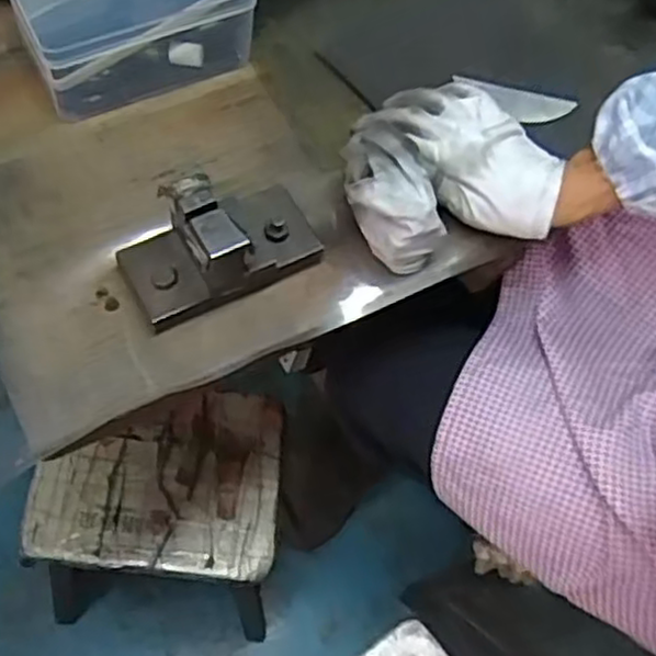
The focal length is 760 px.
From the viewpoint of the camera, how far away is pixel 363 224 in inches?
21.25

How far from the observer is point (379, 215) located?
1.678ft

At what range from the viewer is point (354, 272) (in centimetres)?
54.9

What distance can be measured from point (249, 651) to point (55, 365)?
0.828m

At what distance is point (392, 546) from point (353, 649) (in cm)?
16.3

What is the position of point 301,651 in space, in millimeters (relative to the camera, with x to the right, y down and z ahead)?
(-44, 489, 1165)

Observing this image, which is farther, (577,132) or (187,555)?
(187,555)

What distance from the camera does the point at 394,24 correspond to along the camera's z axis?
68.4 cm

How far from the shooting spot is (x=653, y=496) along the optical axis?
1.798ft

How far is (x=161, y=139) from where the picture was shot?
1.917 ft

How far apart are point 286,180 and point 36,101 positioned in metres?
0.212

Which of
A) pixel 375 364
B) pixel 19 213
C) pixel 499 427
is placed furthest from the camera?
pixel 375 364

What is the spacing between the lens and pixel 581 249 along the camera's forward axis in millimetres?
674

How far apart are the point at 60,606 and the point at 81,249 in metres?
0.843

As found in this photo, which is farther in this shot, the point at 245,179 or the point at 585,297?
the point at 585,297

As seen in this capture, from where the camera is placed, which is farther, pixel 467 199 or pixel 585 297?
pixel 585 297

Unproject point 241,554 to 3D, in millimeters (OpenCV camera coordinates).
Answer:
(-97, 248, 834)

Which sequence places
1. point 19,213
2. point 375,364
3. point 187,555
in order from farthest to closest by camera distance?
point 187,555 > point 375,364 > point 19,213

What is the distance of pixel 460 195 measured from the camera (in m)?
0.559

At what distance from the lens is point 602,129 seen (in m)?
0.535

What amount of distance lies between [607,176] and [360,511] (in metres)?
0.807

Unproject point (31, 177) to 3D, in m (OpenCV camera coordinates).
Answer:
(-0.224, -0.114, 0.549)

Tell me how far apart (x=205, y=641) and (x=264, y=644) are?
3.60 inches
